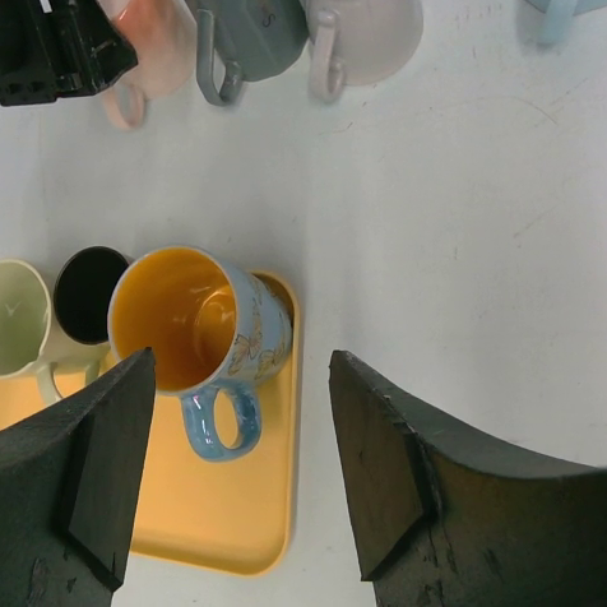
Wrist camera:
Prompt: Lateral shift needed to align the end effector with the pale green mug seen at (4, 320)?
a) right 19.3cm
b) left 19.3cm
Response: b

Prompt: What forward distance along the gripper's axis separates the fingertips from the yellow plastic tray seen at (253, 518)?
a) 2.7cm
b) 10.0cm
c) 6.5cm
d) 4.2cm
Response: a

Prompt: Please report the left/right offset of the yellow plastic tray seen at (253, 518) from the gripper.
Response: Right 0.7cm

Prompt: What about the black mug seen at (91, 295), within 42cm of the jaw tips?
a) Yes
b) No
Response: a

Prompt: Would a 40cm advance of the TCP along its approach vector fall short of the pale green mug seen at (4, 320)?
a) Yes
b) No
Response: b

